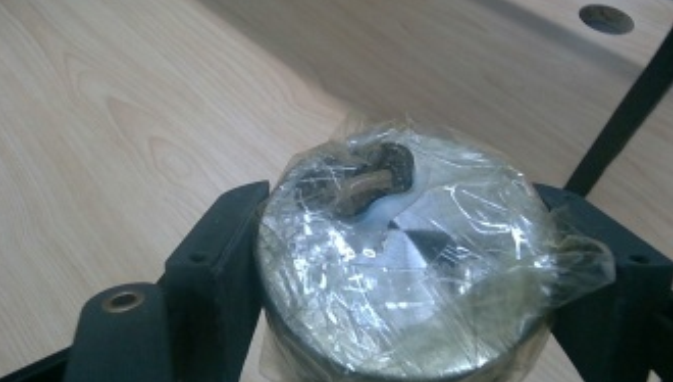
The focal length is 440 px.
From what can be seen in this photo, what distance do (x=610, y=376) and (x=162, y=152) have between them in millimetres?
398

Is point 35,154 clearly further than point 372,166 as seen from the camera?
Yes

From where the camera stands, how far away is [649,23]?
0.530 m

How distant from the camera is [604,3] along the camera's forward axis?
55.7cm

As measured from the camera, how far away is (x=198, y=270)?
0.069m

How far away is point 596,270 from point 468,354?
0.025 metres

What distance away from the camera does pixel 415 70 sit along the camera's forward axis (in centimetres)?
46.7

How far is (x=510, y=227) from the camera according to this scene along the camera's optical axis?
0.079 meters

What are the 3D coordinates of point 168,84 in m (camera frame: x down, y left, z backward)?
(-0.108, 0.171, -0.459)

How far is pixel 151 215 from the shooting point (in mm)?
369

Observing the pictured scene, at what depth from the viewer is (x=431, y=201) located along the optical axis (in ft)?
0.276

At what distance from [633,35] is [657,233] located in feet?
0.959

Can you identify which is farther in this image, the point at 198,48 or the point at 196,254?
the point at 198,48

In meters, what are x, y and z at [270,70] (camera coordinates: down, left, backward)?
(-0.127, 0.069, -0.470)

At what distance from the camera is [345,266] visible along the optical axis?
3.05 inches

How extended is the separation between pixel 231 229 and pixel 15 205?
38.6cm

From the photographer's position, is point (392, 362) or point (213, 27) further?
point (213, 27)
